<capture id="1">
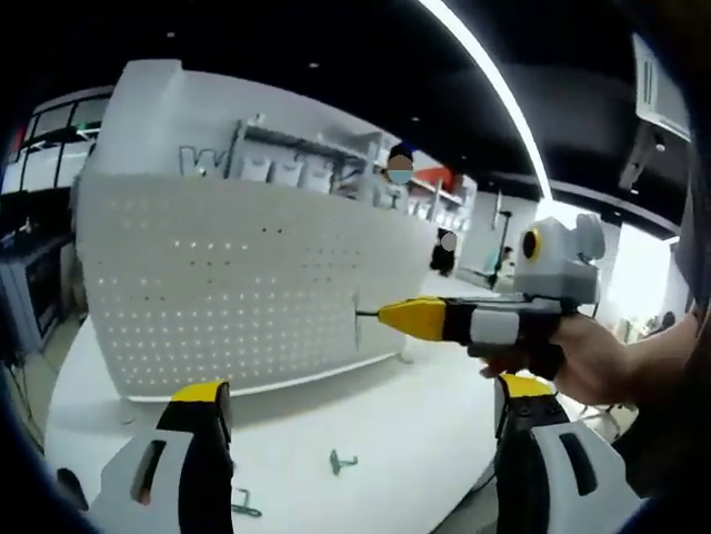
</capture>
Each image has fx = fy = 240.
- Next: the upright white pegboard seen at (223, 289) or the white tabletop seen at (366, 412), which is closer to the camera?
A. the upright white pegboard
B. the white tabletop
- A
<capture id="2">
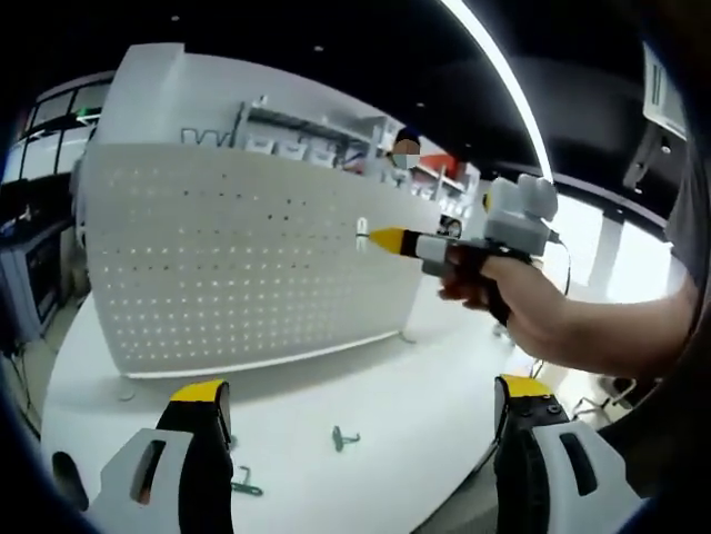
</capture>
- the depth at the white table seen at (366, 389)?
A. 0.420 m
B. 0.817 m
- A
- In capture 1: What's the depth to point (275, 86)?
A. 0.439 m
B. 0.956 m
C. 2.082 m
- C
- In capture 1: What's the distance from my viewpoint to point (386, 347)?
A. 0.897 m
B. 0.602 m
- B
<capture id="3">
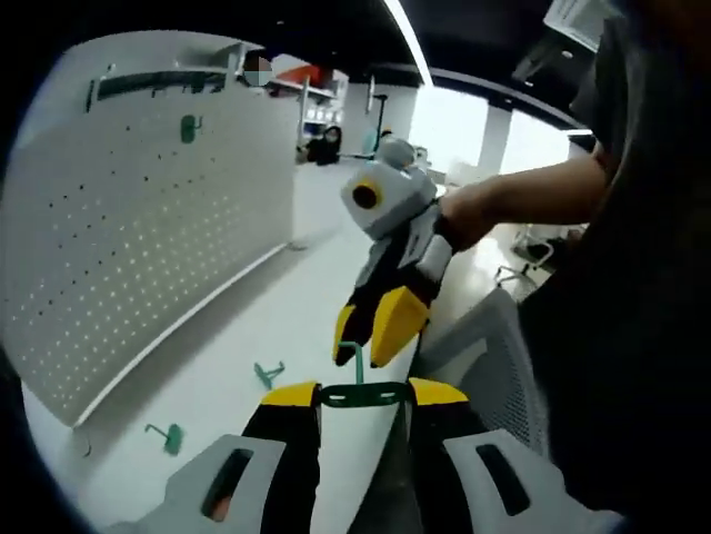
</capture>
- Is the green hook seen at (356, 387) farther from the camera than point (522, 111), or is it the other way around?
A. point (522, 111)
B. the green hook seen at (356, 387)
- A
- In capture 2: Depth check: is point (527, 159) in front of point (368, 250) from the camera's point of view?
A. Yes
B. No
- B
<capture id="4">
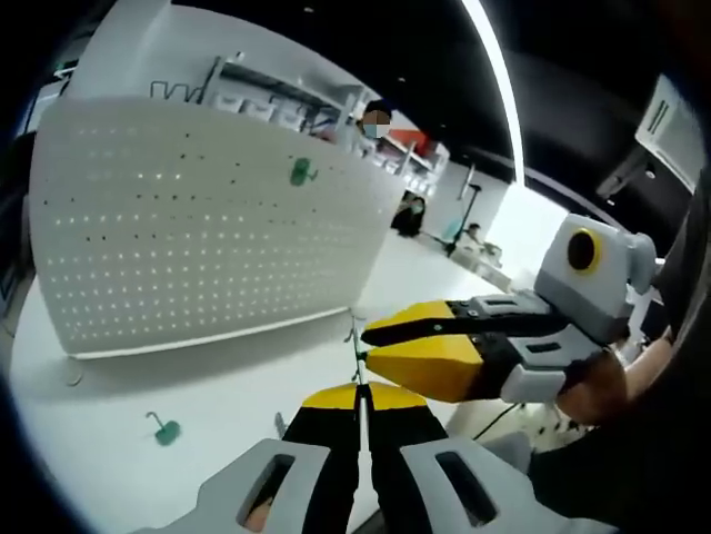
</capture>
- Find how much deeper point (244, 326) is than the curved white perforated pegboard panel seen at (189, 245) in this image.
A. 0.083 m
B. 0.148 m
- B
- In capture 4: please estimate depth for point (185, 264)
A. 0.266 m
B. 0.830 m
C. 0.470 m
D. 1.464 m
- A
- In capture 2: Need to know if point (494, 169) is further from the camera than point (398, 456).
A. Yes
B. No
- A
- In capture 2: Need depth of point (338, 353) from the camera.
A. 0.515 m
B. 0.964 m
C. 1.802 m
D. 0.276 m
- A
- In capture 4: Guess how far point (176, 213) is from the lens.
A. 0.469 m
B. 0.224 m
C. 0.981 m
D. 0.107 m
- B
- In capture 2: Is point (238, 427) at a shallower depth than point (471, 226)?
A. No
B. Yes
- B
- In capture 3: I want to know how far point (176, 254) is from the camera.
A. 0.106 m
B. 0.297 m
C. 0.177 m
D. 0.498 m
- B
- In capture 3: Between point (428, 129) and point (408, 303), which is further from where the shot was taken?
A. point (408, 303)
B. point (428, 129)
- B
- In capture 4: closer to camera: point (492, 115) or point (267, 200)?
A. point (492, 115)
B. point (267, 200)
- B
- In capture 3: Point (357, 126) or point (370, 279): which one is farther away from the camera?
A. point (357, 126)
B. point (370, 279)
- A
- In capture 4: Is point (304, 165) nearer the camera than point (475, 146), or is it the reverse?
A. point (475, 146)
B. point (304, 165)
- B
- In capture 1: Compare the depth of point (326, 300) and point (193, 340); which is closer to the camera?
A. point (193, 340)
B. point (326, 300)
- A
